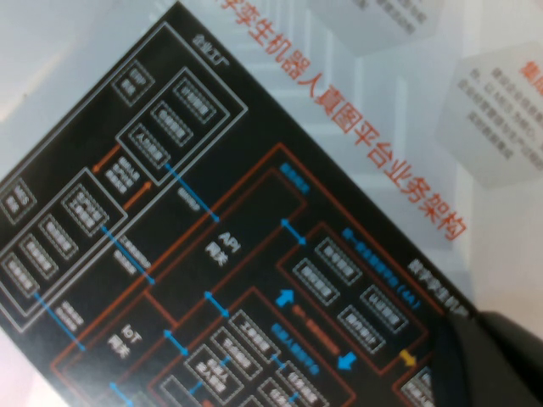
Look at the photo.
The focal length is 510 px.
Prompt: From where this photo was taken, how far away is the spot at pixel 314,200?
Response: ~5.1 in

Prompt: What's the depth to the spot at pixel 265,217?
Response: ~5.1 in

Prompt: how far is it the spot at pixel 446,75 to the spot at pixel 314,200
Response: ~1.8 in

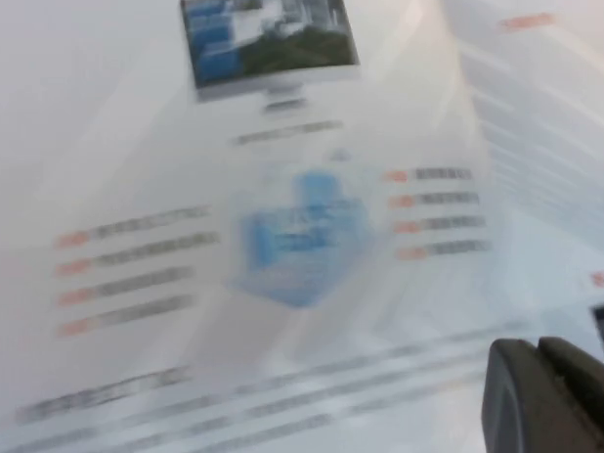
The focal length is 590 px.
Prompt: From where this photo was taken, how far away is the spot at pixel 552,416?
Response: ~3.2 in

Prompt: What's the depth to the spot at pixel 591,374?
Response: ~3.7 in

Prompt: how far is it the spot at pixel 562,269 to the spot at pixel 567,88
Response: ~4.2 in

